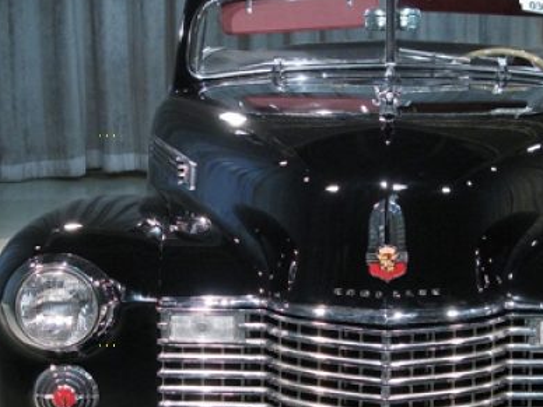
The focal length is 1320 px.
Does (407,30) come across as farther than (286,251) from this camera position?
Yes

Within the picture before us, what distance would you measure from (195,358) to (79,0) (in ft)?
23.8

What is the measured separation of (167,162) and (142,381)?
740 millimetres

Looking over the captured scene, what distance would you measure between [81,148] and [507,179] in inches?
277

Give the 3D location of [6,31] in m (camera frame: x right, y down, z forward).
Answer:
(-1.87, -1.21, 9.60)

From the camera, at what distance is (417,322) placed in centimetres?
257

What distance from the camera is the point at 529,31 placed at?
918 cm

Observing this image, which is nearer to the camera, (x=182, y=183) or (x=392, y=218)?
(x=392, y=218)

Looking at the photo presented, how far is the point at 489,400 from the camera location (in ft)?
8.58

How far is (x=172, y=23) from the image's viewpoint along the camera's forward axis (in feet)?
31.7

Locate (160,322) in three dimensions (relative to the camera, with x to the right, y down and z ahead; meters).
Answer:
(-0.23, 0.25, 2.73)

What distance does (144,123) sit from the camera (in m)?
9.71

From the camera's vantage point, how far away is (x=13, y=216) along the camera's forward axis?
26.6 ft

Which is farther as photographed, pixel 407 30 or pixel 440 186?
pixel 407 30

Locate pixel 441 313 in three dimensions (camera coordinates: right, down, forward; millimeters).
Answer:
(335, 217, 2577)

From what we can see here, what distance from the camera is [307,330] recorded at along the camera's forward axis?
8.64ft

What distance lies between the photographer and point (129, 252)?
283 cm

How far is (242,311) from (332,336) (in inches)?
7.9

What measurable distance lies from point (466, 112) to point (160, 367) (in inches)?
38.8

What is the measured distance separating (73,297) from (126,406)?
25 cm

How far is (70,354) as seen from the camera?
2.77 meters
